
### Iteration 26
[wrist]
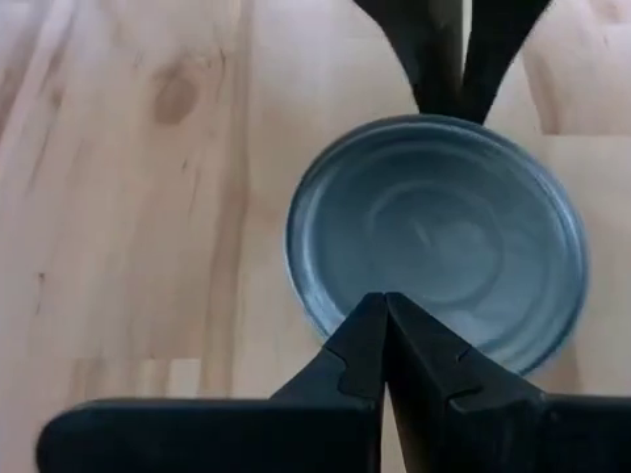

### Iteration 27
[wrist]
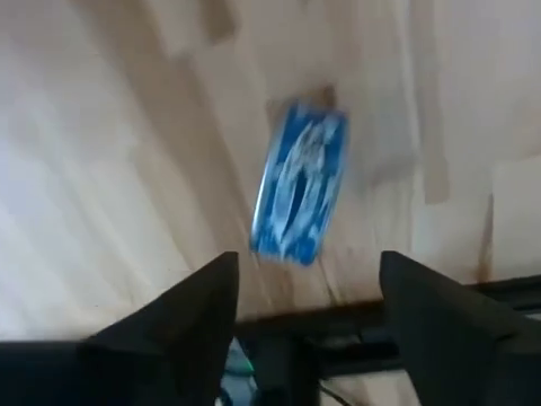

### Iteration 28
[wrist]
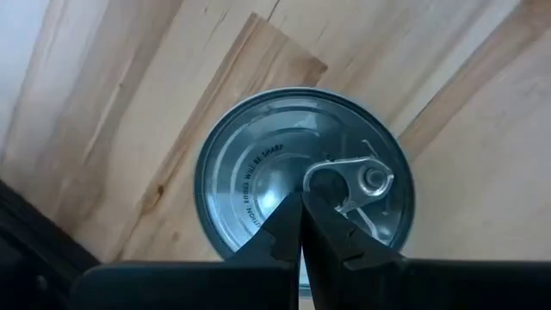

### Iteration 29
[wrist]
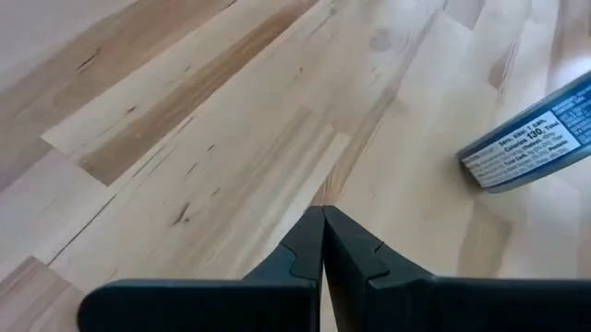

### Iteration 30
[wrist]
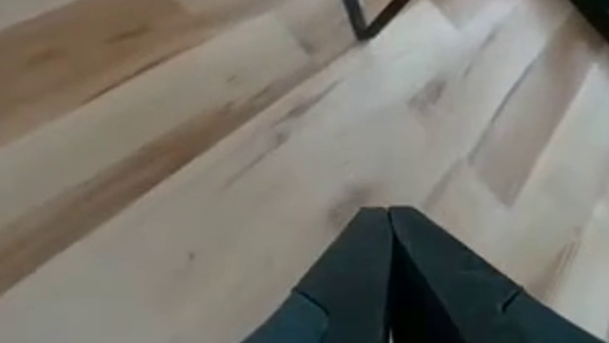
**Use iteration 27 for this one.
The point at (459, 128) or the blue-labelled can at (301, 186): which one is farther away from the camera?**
The point at (459, 128).

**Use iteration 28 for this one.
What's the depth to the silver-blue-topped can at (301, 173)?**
Around 12.2 centimeters.

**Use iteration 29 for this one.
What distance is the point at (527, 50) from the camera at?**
Around 31.3 centimeters.

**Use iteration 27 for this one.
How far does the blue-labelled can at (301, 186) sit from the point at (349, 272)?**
Around 14.1 centimeters.

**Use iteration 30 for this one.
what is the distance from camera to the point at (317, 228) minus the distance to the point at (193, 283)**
Around 4.6 centimeters.

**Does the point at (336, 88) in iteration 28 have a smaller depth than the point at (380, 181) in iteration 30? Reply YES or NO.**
YES.

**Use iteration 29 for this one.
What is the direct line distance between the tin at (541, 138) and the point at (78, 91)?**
Around 25.2 centimeters.

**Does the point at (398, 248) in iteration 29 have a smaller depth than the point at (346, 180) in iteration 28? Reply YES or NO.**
NO.

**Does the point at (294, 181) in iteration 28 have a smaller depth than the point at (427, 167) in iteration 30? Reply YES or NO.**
YES.

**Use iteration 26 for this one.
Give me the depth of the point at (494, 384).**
Around 5.9 centimeters.

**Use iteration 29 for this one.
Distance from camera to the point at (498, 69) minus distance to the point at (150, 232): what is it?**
Around 13.9 centimeters.

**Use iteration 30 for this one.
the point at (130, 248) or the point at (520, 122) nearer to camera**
The point at (130, 248).

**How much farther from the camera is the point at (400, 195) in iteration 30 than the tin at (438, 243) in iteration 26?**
21.4 centimeters.

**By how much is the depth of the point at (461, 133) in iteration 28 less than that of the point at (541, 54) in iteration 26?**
7.3 centimeters.

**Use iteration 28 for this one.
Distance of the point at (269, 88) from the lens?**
Around 13.5 centimeters.

